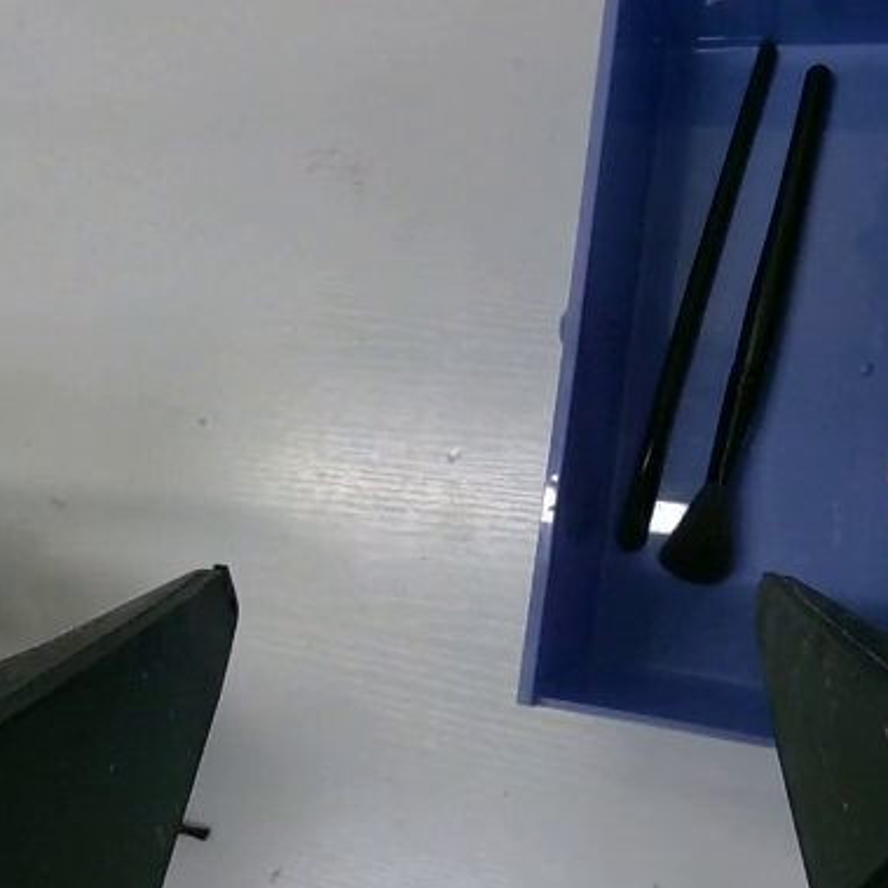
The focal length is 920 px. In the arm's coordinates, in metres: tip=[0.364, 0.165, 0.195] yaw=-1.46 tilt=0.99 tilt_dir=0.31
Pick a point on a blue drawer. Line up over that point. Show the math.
Blue drawer: pixel (844, 205)
Spot straight below the gripper: (657, 580)
Error right in the image ≈ 0.064 m
Error up in the image ≈ 0.125 m
Image right, in the arm's axes = (cos(yaw), sin(yaw)) = (cos(-1.46), sin(-1.46)) = (0.111, -0.994)
Image up, in the arm's axes = (-sin(yaw), cos(yaw)) = (0.994, 0.111)
Move = error right × image right + error up × image up = 0.064 × (0.111, -0.994) + 0.125 × (0.994, 0.111) = (0.131, -0.050) m
New position = tip + move = (0.364, 0.165) + (0.131, -0.050) = (0.495, 0.115) m
Length of the move = √(0.131² + (-0.050)²) = 0.140 m
Lined up already (within 0.02 m)? 0.140 ≥ 0.02, so no
